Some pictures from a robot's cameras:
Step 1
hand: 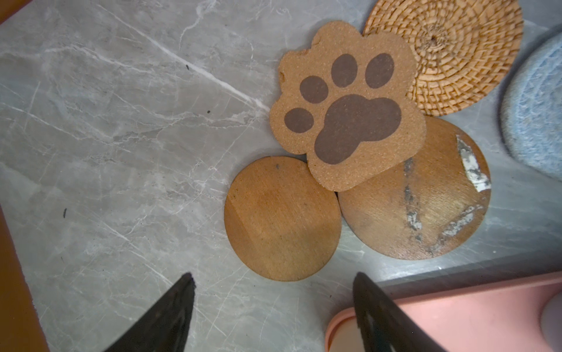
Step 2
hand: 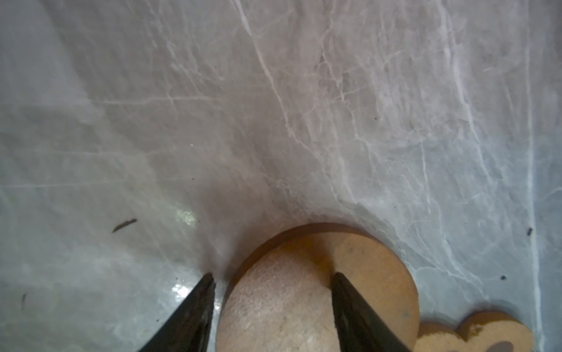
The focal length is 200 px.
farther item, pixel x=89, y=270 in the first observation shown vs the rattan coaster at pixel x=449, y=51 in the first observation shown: pixel x=89, y=270 in the first observation shown
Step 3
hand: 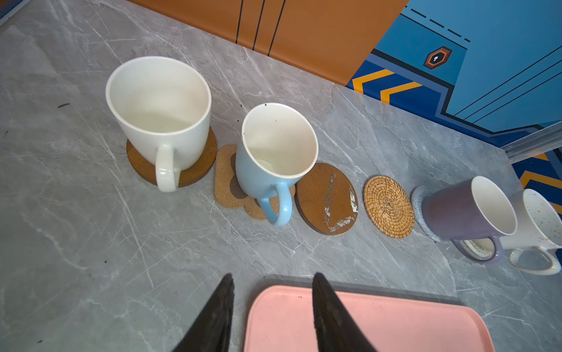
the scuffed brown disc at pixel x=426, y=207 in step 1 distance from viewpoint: 15.7 centimetres
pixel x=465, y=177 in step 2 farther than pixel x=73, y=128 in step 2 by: 2.5 centimetres
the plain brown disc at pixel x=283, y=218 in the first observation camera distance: 18.2 centimetres
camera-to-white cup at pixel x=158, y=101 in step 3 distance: 21.7 centimetres
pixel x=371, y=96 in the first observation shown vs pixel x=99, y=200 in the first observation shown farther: pixel x=99, y=200 in the first observation shown
